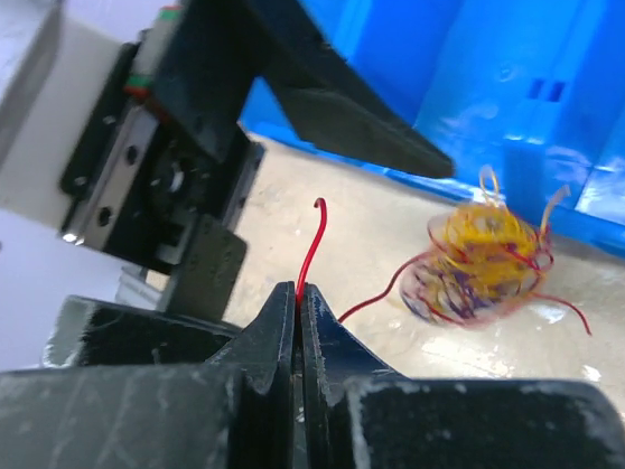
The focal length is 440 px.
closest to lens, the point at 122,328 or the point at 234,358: The point at 234,358.
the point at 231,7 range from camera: 0.136 metres.
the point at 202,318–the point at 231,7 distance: 0.115 metres.
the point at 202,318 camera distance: 0.179 metres.
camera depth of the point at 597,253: 0.305 metres.
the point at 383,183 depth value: 0.425 metres.
